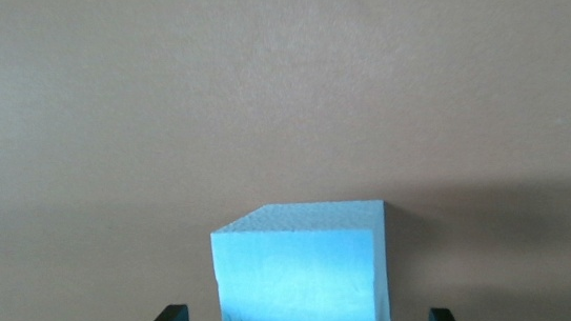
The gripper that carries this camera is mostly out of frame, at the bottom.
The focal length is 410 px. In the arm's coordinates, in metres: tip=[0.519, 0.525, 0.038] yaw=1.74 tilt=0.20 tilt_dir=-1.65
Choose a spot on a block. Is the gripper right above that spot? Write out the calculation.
Block: pixel (300, 293)
Spot straight below the gripper: (312, 316)
Offset right in the picture ≈ 0.005 m, after correcting for the viewing angle (in raw pixels, the point is left of the landing spot)
Offset up in the picture ≈ 0.021 m
Picture right, in the arm's axes = (cos(yaw), sin(yaw)) = (cos(1.74), sin(1.74)) = (-0.168, 0.986)
Picture up, in the arm's axes = (-sin(yaw), cos(yaw)) = (-0.986, -0.168)
Move = offset right × picture right + offset up × picture up = 0.005 × (-0.168, 0.986) + 0.021 × (-0.986, -0.168) = (-0.022, 0.001) m
Target = tip + move = (0.519, 0.525) + (-0.022, 0.001) = (0.497, 0.526) m
Length of the move = √((-0.022)² + 0.001²) = 0.022 m
Lined up (within 0.02 m)? 0.022 ≥ 0.02, so no
